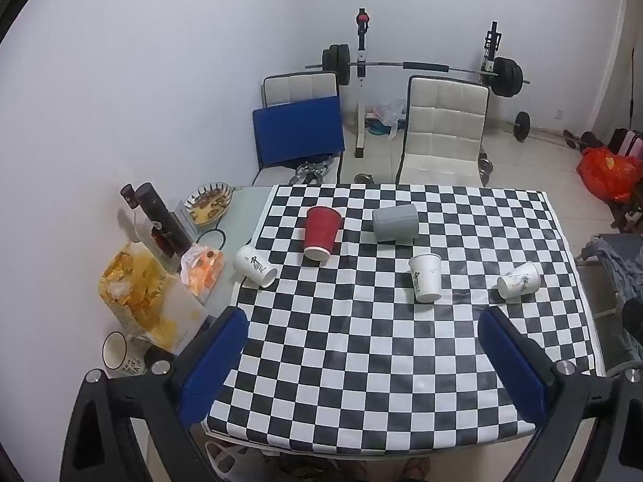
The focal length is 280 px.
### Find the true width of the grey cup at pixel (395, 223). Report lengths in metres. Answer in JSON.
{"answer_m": 0.111}

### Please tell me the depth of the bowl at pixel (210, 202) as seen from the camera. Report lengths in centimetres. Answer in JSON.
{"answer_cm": 82.3}

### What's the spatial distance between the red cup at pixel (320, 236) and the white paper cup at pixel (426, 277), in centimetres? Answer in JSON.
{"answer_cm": 26.3}

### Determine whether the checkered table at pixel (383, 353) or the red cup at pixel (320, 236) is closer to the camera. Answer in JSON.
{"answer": "checkered table"}

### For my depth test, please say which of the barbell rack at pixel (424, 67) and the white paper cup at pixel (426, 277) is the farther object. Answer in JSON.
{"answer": "barbell rack"}

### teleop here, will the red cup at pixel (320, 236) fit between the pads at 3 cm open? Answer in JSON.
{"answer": false}

